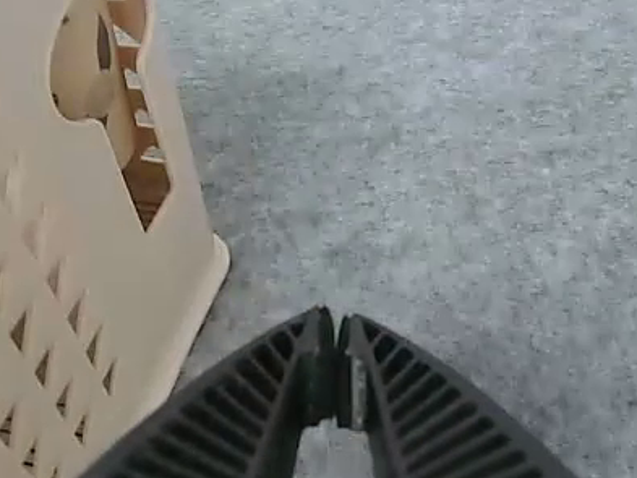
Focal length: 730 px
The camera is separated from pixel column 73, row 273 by 0.199 meters.
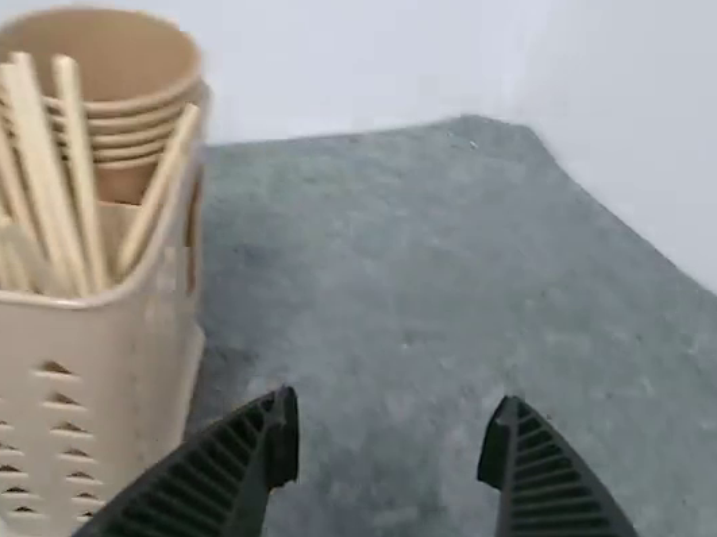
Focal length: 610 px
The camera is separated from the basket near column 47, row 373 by 0.185 meters.
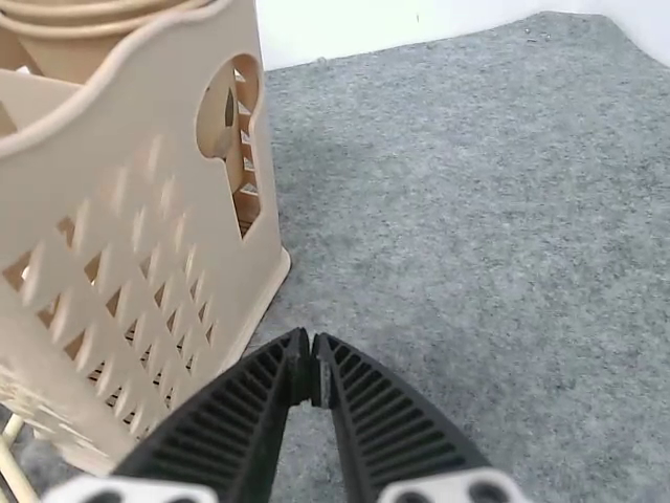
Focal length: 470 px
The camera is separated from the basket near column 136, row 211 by 0.143 meters.
